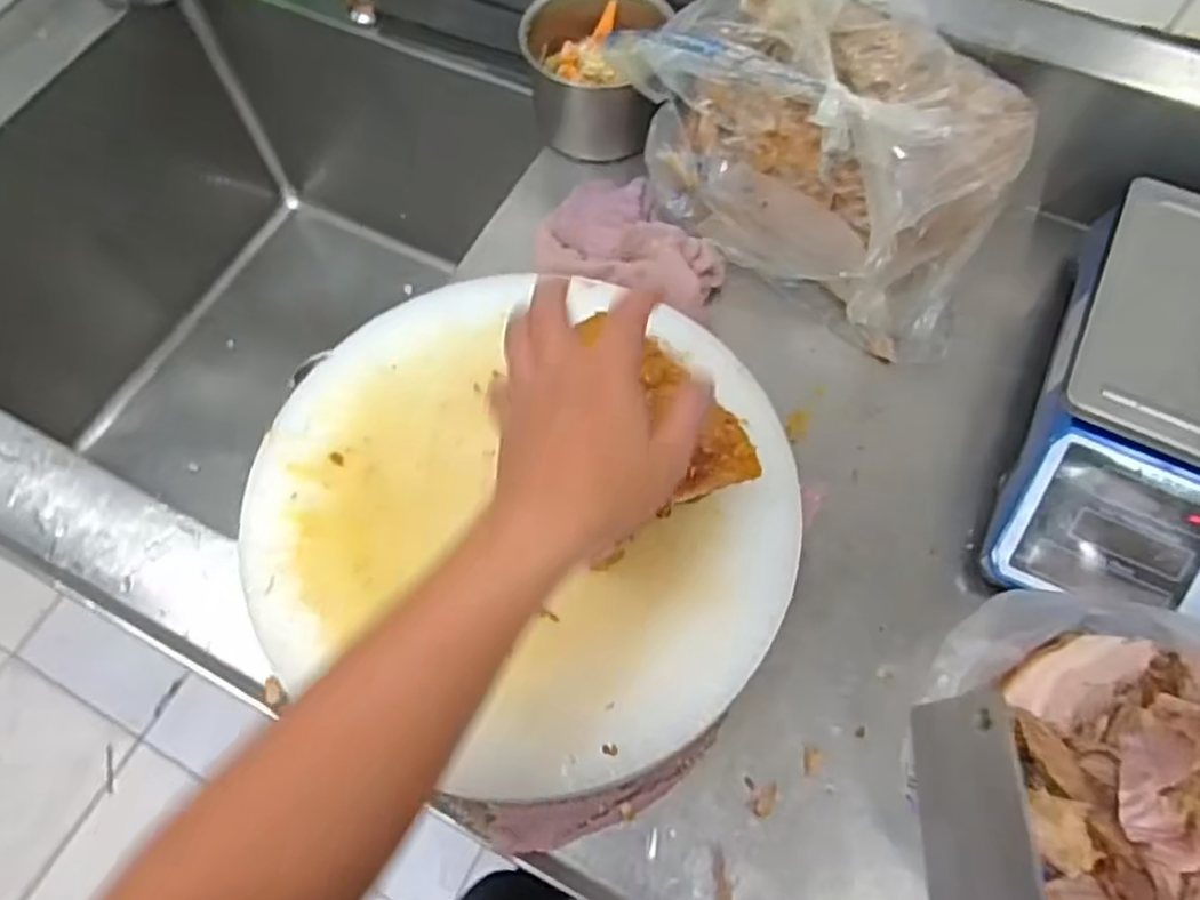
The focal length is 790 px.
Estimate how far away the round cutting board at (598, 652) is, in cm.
52.0
